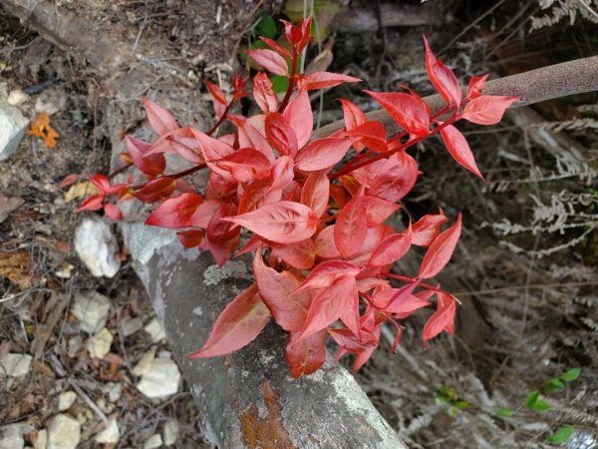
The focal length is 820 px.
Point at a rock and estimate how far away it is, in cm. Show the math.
Position in the image: (97, 247)
Opposite edges: (85, 219), (110, 276)
Size in pixels = √((110 − 85)² + (276 − 219)²) = 62 px
Physical size ≈ 5.7 cm
Depth = focal length × physical size / size in pixels = 820 × 5.7 / 62 = 75.4 cm
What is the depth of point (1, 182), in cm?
71.4
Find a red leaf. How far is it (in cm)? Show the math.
Position in the image: (280, 222)
Opposite edges: (222, 219), (317, 224)
Size in pixels = √((317 − 222)² + (224 − 219)²) = 95 px
Physical size ≈ 5.4 cm
Depth = focal length × physical size / size in pixels = 820 × 5.4 / 95 = 46.6 cm
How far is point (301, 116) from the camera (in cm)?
51.1
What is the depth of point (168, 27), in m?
0.69
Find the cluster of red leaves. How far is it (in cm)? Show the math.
Position in the image: (307, 205)
Opposite edges: (92, 181), (459, 225)
Size in pixels = √((459 − 92)² + (225 − 181)²) = 370 px
Physical size ≈ 23.1 cm
Depth = focal length × physical size / size in pixels = 820 × 23.1 / 370 = 51.2 cm
